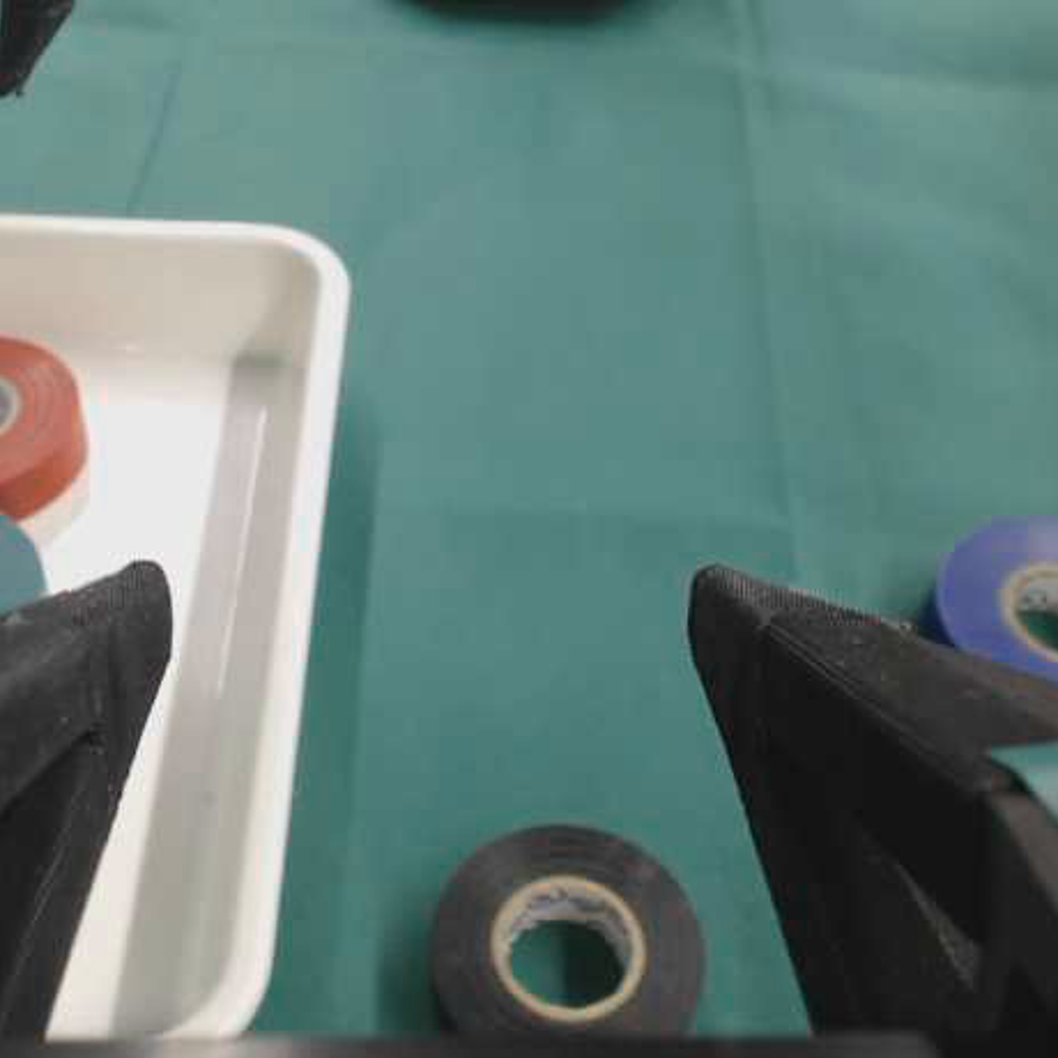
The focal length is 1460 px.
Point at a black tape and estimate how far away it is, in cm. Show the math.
Location: (560, 863)
Endpoints: (433, 930), (700, 930)
Span in the image = 700 - 433 = 267 px
Physical span ~ 6.6 cm
Distance from the camera = focal length * physical span / span in the image = 1460 * 6.6 / 267 = 36.1 cm
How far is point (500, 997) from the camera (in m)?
0.35
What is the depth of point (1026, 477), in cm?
49.1
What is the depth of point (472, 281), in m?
0.55
